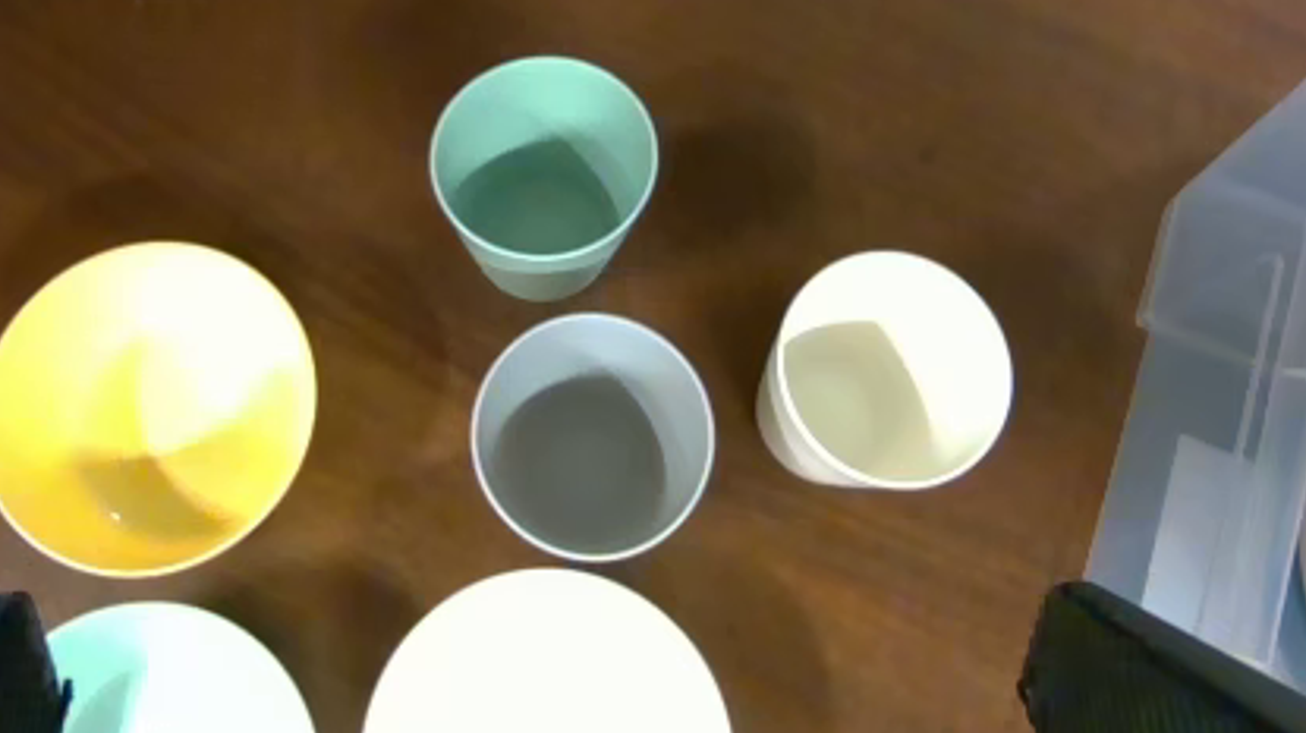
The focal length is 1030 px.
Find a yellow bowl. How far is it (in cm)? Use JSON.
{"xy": [149, 391], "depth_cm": 40.4}
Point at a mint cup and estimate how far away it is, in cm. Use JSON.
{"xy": [546, 133], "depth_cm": 40.0}
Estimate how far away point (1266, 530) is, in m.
0.272
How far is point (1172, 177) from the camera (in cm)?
44.2
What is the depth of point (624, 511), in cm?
39.2
